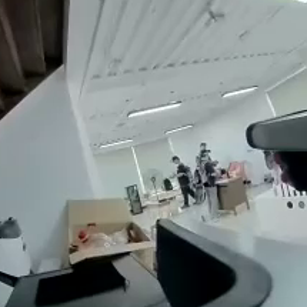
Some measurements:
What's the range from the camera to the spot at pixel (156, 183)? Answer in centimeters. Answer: 620.6cm
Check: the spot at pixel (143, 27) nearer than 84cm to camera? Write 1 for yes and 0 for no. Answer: 0
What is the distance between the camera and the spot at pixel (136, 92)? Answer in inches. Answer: 144.4in
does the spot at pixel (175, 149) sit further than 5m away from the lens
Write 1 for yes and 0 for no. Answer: 1
